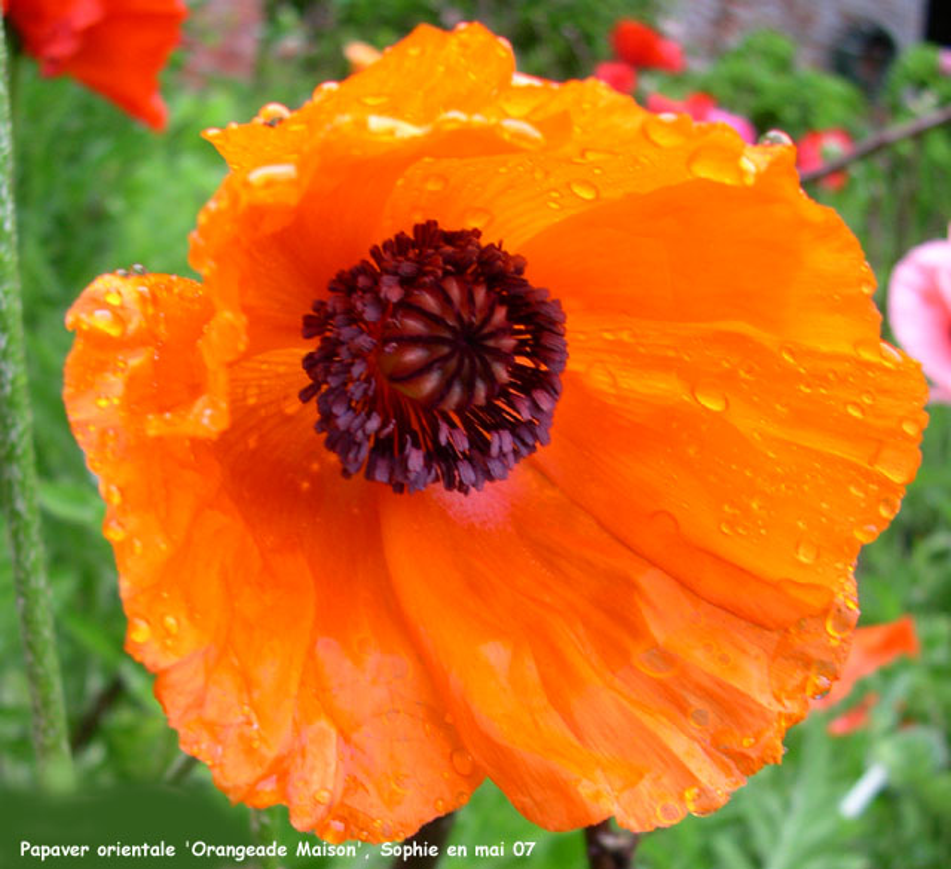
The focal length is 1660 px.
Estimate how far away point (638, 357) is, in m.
0.258
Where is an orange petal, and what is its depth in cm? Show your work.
Position in the image: (253, 574)
Opposite edges: (101, 280), (391, 837)
Size in the image = sqrt((391 - 101)^2 + (837 - 280)^2) = 628 px
Actual size: about 8.3 cm
Distance from the camera = focal length * actual size / size in the image = 1660 * 8.3 / 628 = 21.9 cm
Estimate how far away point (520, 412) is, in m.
0.270
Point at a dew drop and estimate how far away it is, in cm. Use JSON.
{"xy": [715, 165], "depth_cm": 21.5}
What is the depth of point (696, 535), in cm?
24.5
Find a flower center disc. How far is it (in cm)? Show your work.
Position in the image: (434, 363)
Opposite edges: (366, 476), (500, 247)
Size in the image = sqrt((500 - 366)^2 + (476 - 247)^2) = 265 px
Actual size: about 4.1 cm
Distance from the camera = focal length * actual size / size in the image = 1660 * 4.1 / 265 = 25.7 cm
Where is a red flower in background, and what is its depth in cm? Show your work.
Position in the image: (867, 664)
Opposite edges: (828, 730), (905, 615)
Size in the image = sqrt((905 - 828)^2 + (730 - 615)^2) = 138 px
Actual size: about 3.6 cm
Distance from the camera = focal length * actual size / size in the image = 1660 * 3.6 / 138 = 43.3 cm
